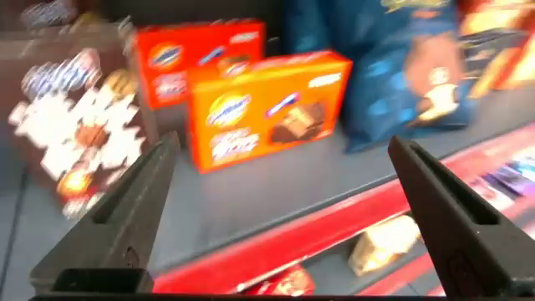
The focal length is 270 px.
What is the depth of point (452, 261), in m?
0.08
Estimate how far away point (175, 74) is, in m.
0.37
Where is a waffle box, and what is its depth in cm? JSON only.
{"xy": [77, 117], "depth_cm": 19.4}
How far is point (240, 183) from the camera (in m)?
0.29
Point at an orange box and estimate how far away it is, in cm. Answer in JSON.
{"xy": [264, 109], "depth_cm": 28.6}
